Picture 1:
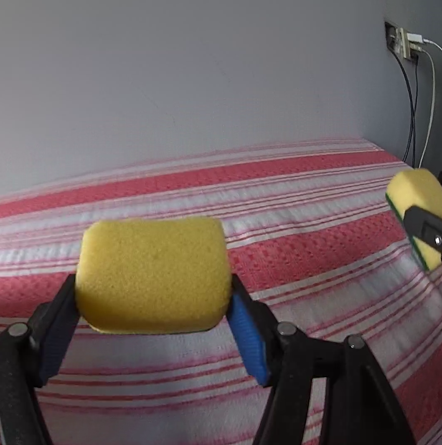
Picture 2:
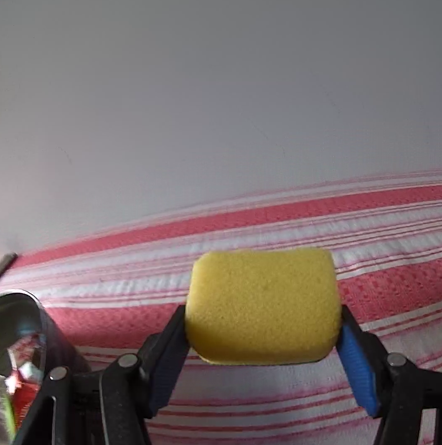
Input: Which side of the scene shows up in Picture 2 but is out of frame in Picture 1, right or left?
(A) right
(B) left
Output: B
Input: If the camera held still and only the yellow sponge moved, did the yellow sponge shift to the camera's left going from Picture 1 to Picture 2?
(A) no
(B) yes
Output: A
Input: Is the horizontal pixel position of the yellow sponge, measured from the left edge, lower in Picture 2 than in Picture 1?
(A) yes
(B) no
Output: B
